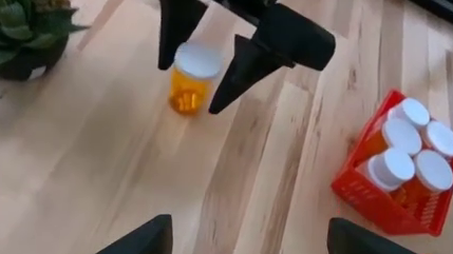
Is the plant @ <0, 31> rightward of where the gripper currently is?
nope
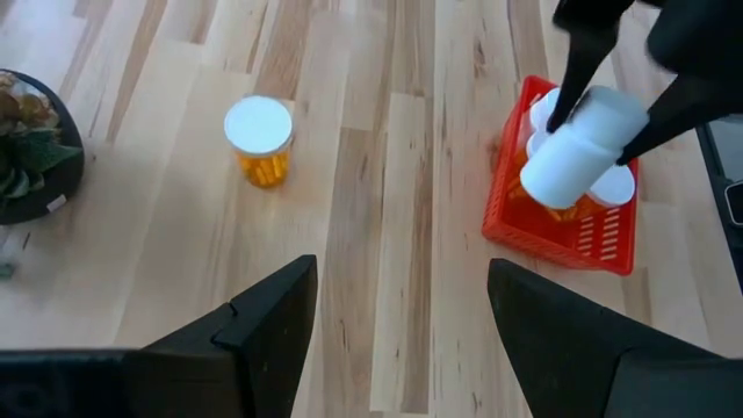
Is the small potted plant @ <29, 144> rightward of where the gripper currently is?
nope
